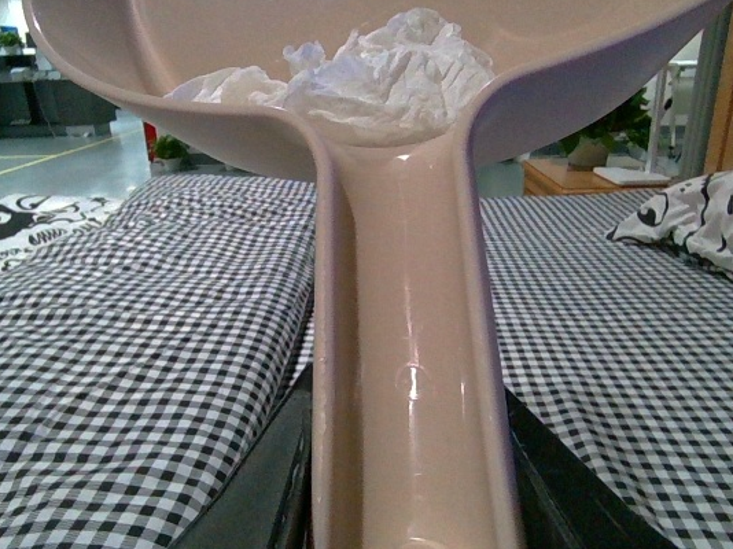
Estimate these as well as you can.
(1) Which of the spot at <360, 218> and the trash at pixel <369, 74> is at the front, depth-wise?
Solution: the spot at <360, 218>
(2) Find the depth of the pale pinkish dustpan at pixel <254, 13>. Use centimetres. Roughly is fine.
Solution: approx. 20 cm
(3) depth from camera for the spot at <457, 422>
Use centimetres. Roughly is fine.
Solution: approx. 8 cm
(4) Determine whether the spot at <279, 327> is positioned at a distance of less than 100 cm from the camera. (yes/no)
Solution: yes
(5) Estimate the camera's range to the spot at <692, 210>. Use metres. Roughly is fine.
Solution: approx. 1.19 m
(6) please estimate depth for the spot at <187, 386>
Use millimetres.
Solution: approx. 565 mm
